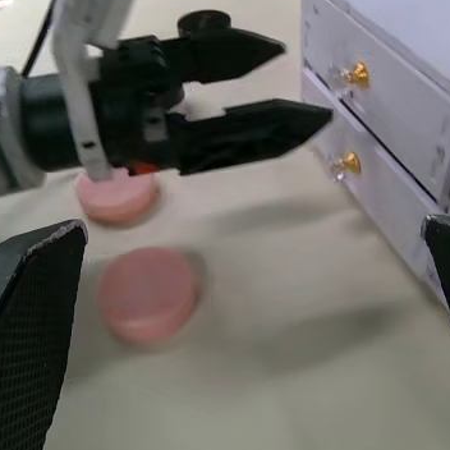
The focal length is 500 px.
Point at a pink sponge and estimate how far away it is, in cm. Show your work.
Position in the image: (147, 292)
Opposite edges: (99, 295), (196, 295)
Apparent span = 196 - 99 = 97 px
Real span ≈ 5.3 cm
Depth = focal length × real span / apparent span = 500 × 5.3 / 97 = 27.3 cm
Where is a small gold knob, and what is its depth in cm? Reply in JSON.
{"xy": [357, 77], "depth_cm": 26.1}
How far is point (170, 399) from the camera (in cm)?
24.0
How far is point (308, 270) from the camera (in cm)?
28.7
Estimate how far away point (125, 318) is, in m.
0.262
